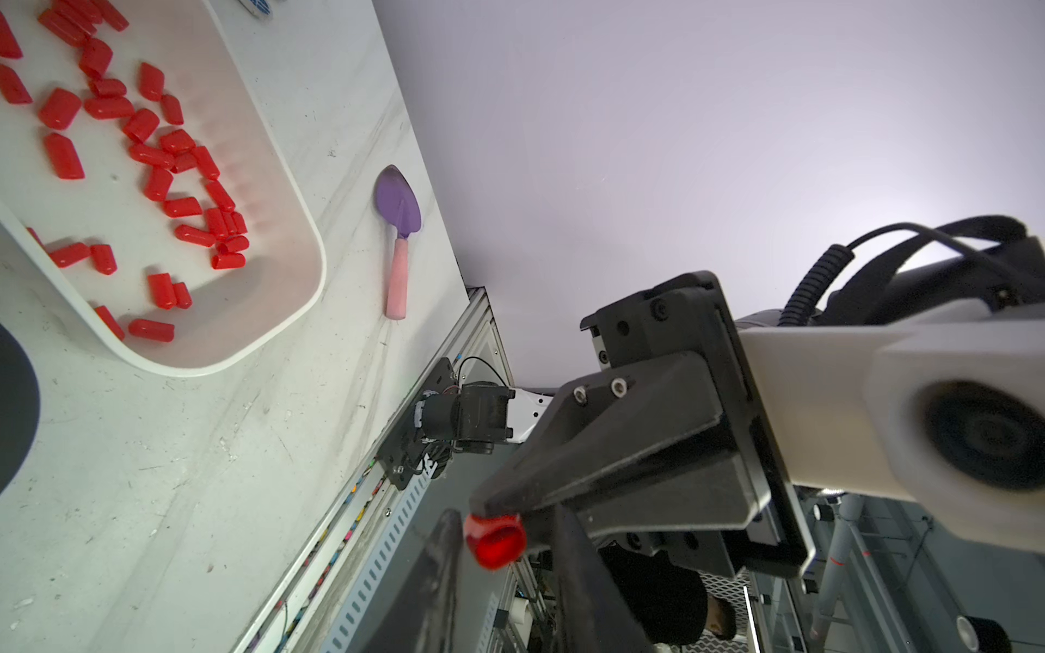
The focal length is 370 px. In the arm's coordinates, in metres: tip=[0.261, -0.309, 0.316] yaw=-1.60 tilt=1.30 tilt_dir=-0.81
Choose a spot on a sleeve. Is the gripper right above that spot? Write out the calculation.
Sleeve: pixel (497, 541)
Where the gripper would land: (514, 529)
Gap right in the picture: about -0.004 m
Gap up in the picture: about -0.002 m
Picture right, in the arm's axes = (cos(yaw), sin(yaw)) = (cos(-1.60), sin(-1.60)) = (-0.029, -1.000)
Picture up, in the arm's axes = (-sin(yaw), cos(yaw)) = (1.000, -0.029)
Move = gap right * picture right + gap up * picture up = -0.004 * (-0.029, -1.000) + (-0.002) * (1.000, -0.029) = (-0.002, 0.004) m
Goal = tip + move = (0.261, -0.309) + (-0.002, 0.004) = (0.259, -0.305) m
Distance to move = sqrt((-0.002)^2 + 0.004^2) = 0.004 m
Lined up (within 0.02 m)? 0.004 < 0.02, so yes
